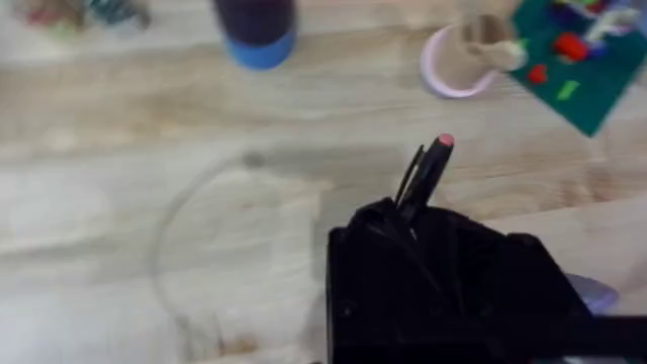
What is the distance between the camera and the pen at <430, 166>?
[A] 9.5 centimeters
[B] 17.4 centimeters
[C] 5.1 centimeters
Answer: B
Verify: the point at <322, 191> has smaller depth from the camera than the point at <379, 250>.
[A] Yes
[B] No
Answer: B
Tell me how far into the scene the point at <622, 198> sits, measured from the camera.
[A] 19.3 centimeters
[B] 41.8 centimeters
Answer: B
Distance, the point at <86, 15> to the pen at <430, 166>?
[A] 176.2 centimeters
[B] 40.7 centimeters
[C] 84.6 centimeters
Answer: B
